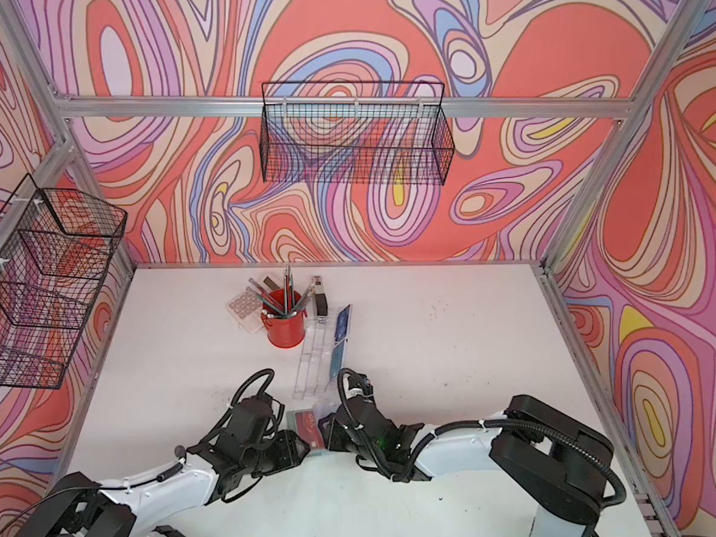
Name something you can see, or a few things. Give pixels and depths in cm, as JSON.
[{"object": "red pen cup", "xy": [285, 321], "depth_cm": 102.8}, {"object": "pink calculator", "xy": [246, 307], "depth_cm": 112.2}]
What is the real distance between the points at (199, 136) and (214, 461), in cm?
71.7
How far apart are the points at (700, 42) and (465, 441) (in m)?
0.855
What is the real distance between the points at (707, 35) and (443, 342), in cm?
75.1
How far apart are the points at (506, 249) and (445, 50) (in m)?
0.596
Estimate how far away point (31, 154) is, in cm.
87.0
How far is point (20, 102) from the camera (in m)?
0.839
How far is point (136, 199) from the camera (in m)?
1.114
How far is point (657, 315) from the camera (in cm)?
87.9
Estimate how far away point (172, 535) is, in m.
0.661
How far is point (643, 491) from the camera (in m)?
0.887
